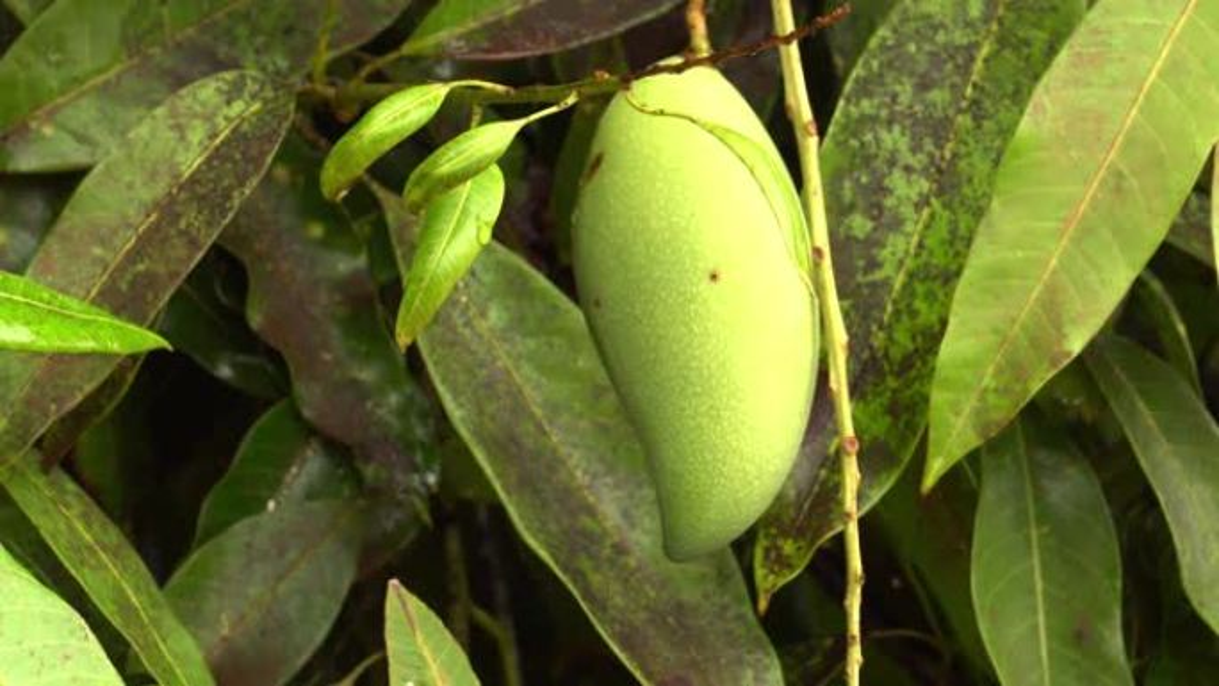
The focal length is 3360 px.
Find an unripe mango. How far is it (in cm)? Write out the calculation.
Pixel: (697, 303)
Endpoints: (662, 75), (733, 535)
Size in pixels = √((733 - 662)² + (535 - 75)²) = 465 px
Actual size ≈ 12.5 cm
Depth = focal length · actual size / size in pixels = 3360 · 12.5 / 465 = 90.3 cm
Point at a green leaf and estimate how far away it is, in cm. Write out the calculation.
Pixel: (332, 330)
Endpoints: (268, 177), (414, 530)
Size in pixels = √((414 - 268)² + (530 - 177)²) = 382 px
Actual size ≈ 12.2 cm
Depth = focal length · actual size / size in pixels = 3360 · 12.2 / 382 = 107.3 cm
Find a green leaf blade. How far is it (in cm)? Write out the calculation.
Pixel: (448, 248)
Endpoints: (398, 346), (494, 164)
Size in pixels = √((494 - 398)² + (346 - 164)²) = 206 px
Actual size ≈ 5.2 cm
Depth = focal length · actual size / size in pixels = 3360 · 5.2 / 206 = 84.8 cm
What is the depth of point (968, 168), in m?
1.020
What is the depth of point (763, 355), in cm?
90.2
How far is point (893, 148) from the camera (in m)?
1.023
